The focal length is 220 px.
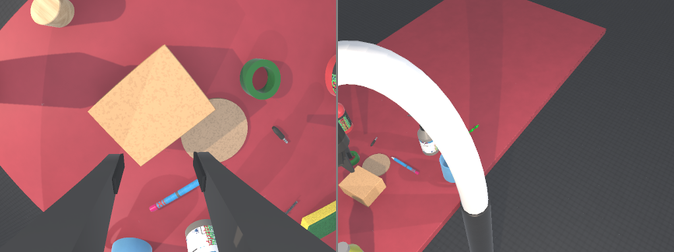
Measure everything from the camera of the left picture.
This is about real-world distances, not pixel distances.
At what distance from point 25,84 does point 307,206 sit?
515mm

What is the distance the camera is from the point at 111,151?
0.895 feet

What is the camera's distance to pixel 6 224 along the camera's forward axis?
1.449m

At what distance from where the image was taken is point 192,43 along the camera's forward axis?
0.233 metres

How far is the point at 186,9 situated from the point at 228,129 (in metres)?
0.155

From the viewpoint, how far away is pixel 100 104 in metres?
0.198

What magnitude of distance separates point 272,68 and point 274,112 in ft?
0.222

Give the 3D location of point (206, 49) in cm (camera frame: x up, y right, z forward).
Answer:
(8.9, 4.4, 23.6)

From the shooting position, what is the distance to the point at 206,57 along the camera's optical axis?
240 mm

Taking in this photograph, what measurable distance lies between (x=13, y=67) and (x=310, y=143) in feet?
1.460

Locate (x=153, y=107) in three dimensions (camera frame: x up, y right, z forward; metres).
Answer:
(0.018, -0.013, 0.203)

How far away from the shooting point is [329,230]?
0.341 metres

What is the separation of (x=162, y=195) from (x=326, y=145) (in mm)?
286

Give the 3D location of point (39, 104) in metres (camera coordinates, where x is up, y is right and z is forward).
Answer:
(0.028, -0.165, 0.244)

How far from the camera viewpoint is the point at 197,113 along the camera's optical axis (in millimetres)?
208

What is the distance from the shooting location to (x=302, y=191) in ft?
1.075

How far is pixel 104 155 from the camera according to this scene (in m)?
0.274

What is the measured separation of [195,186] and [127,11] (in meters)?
0.239
